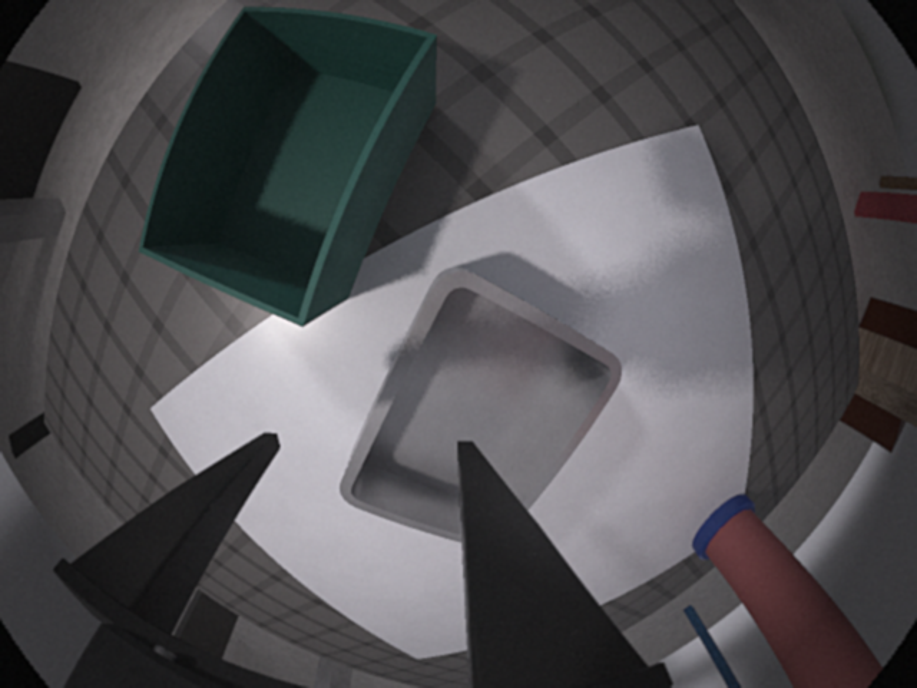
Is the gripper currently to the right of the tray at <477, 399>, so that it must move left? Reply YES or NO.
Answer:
NO.
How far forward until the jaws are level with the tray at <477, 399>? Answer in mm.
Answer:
70 millimeters.
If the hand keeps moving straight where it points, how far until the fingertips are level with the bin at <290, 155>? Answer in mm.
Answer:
About 68 millimeters, forward only.
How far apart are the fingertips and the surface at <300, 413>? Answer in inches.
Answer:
It measures 3.8 inches.
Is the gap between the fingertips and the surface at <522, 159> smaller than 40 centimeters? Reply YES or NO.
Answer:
YES.
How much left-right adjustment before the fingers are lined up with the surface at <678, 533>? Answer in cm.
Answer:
Around 27.0 centimeters right.
